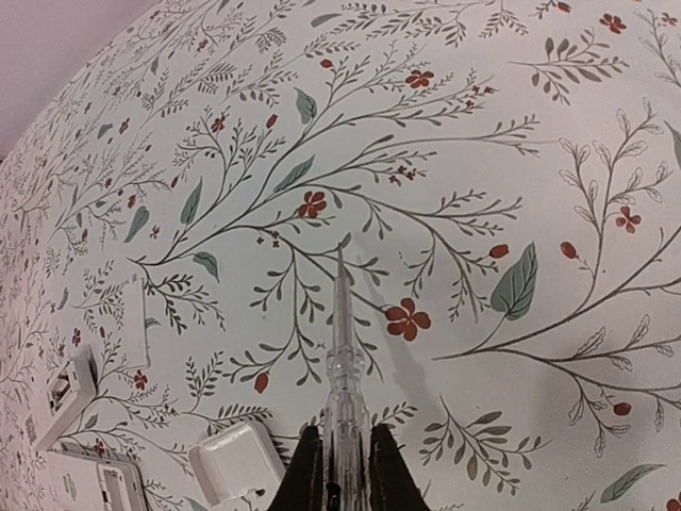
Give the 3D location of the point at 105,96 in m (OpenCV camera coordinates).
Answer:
(-0.278, -0.185, 0.338)

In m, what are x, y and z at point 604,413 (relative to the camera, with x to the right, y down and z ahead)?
(0.106, 0.064, 0.110)

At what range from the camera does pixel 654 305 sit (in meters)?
0.111

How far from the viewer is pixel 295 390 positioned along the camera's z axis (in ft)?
0.539

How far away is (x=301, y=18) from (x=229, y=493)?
1.029 feet

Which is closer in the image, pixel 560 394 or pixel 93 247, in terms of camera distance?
pixel 560 394

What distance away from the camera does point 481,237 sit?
14.8cm

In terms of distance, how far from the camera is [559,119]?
144mm

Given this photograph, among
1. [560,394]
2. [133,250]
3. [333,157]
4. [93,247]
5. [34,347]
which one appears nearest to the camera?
[560,394]

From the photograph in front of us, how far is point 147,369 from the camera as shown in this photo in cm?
20.6

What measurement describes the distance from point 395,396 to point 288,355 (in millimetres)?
55

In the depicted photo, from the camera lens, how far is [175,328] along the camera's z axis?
203 millimetres

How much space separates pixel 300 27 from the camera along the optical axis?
0.227 meters

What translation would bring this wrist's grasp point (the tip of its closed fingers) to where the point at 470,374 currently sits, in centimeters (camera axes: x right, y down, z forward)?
(5.1, -0.3, 4.3)

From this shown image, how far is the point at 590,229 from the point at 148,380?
0.260 metres

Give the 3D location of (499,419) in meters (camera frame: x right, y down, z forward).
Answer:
(0.064, 0.067, 0.127)

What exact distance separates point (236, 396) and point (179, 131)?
19.6cm

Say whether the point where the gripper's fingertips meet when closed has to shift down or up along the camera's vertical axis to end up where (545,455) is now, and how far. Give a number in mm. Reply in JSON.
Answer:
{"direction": "down", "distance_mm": 29}

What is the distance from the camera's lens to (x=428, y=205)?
0.528ft

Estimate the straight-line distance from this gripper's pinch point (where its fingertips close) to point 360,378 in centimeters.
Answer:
6.1

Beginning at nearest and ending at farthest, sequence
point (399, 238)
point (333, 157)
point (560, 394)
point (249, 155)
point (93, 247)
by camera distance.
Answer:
point (560, 394) → point (399, 238) → point (333, 157) → point (249, 155) → point (93, 247)

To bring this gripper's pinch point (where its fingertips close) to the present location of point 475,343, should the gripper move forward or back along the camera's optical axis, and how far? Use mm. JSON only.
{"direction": "forward", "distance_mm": 46}

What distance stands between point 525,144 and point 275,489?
8.14 inches

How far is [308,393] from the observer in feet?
0.529

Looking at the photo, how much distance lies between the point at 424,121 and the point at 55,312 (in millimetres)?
358

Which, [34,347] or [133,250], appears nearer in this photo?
[133,250]

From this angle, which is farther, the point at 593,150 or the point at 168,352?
the point at 168,352
